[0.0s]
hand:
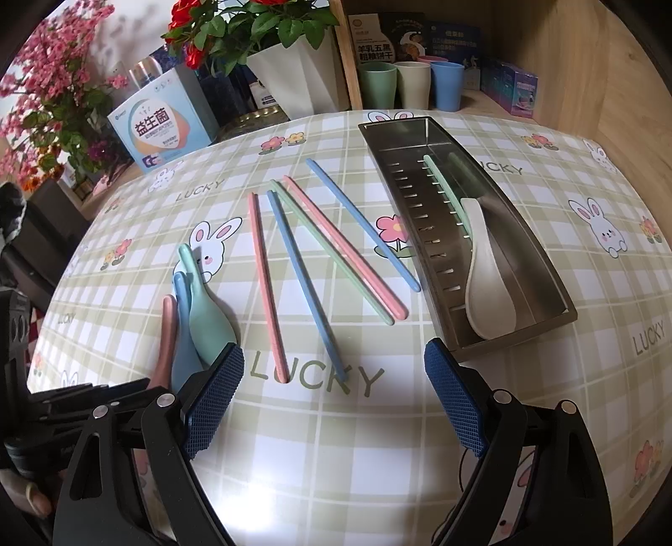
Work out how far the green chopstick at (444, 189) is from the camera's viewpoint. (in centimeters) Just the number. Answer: 23.2
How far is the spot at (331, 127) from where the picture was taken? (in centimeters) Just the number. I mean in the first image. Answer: 35.8
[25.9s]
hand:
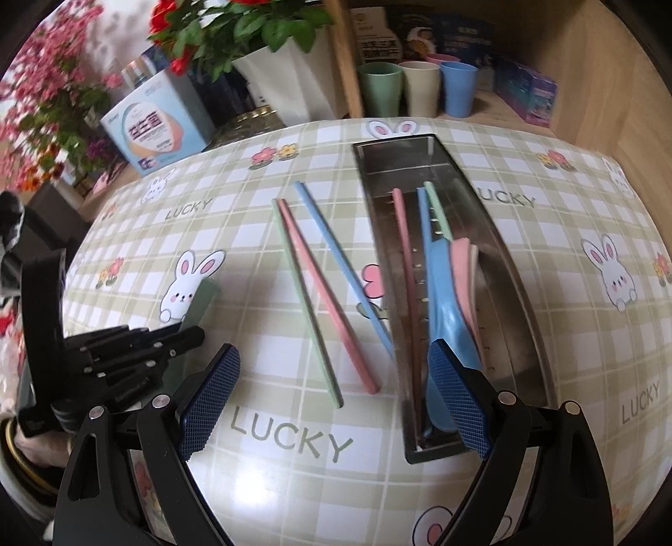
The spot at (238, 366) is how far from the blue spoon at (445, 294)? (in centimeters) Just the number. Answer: 13.3
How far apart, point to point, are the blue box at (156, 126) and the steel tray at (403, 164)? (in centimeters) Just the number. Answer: 56.8
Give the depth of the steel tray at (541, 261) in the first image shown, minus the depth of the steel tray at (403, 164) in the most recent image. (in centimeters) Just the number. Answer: -13.8
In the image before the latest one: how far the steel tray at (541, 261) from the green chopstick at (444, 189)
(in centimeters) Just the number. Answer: 13.0
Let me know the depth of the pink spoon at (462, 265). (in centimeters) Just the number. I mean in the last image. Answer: 17.0
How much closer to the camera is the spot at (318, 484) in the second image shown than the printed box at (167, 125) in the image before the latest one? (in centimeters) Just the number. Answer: 32.1
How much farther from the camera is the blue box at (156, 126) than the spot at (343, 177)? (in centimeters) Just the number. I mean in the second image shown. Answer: 14.0
